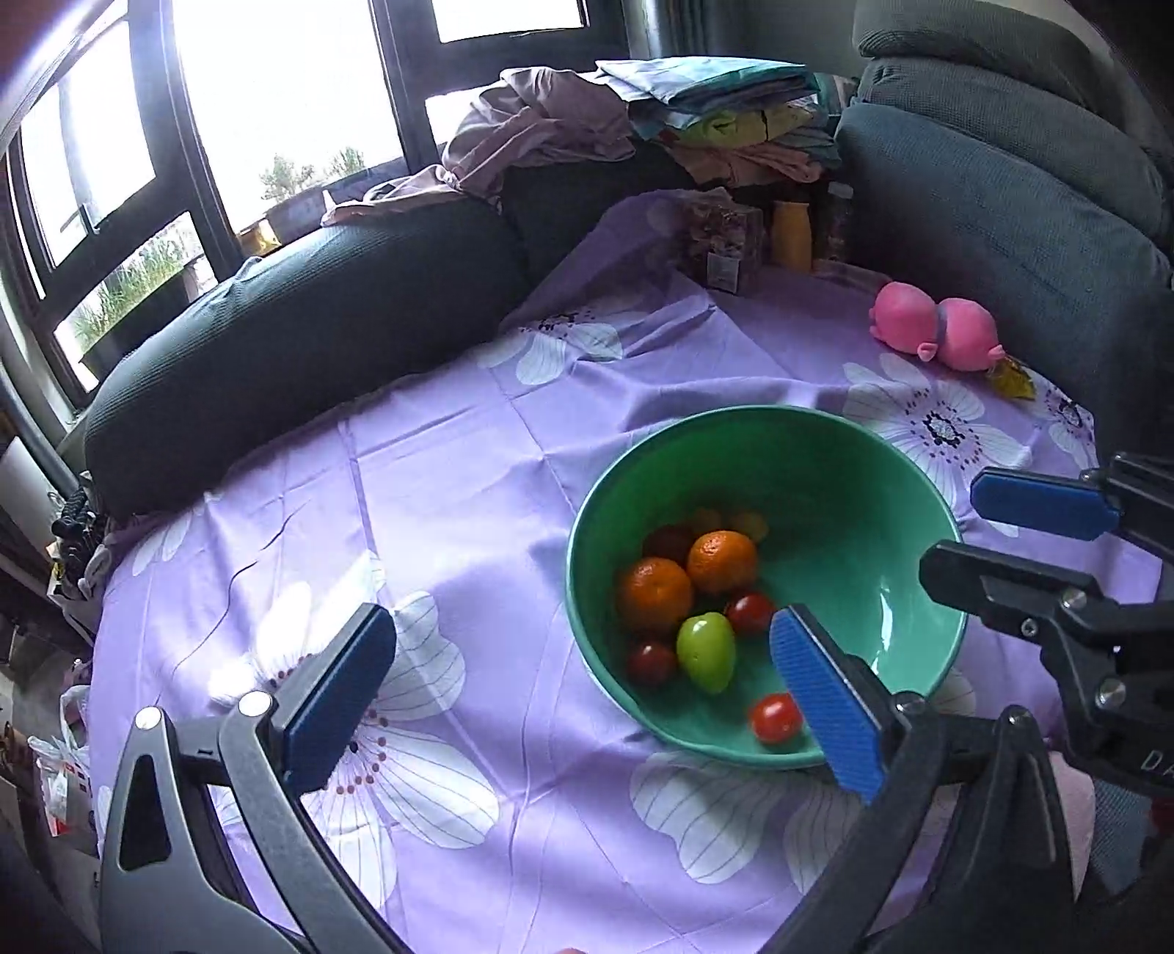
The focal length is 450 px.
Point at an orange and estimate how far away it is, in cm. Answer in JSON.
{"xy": [723, 558], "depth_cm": 23.9}
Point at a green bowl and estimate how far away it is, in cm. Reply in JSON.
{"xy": [853, 514], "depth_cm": 25.2}
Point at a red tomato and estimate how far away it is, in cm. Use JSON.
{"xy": [776, 720], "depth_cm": 18.3}
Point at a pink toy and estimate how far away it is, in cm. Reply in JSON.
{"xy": [955, 332], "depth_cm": 37.3}
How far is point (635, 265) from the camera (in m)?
0.557
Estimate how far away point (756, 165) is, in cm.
53.3
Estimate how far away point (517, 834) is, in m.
0.175
